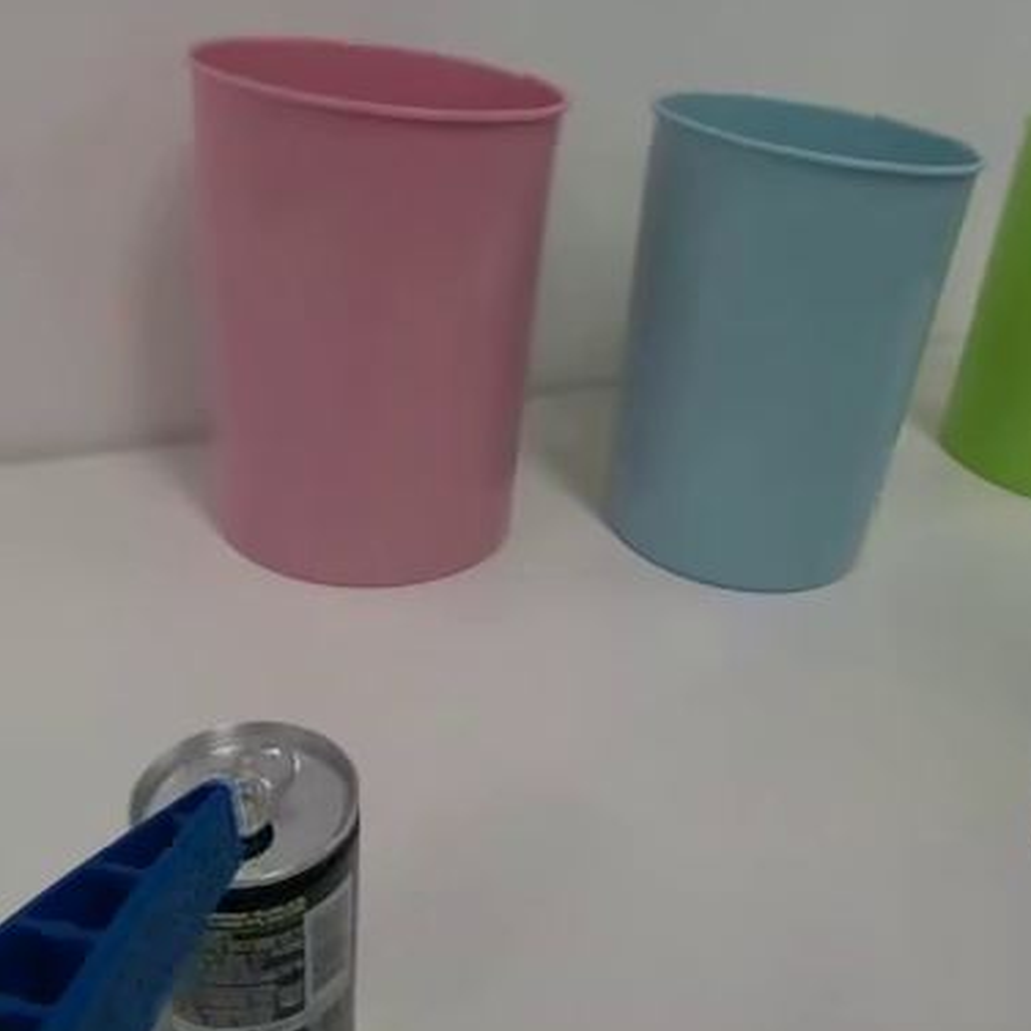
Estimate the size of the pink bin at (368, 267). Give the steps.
Physical span ≈ 26.7 cm
Edges: (323, 579), (382, 47)
Span in pixels = √((382 − 323)² + (579 − 47)²) = 535 px
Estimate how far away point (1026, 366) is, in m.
0.69
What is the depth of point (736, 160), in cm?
46.5
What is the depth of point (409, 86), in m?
0.54
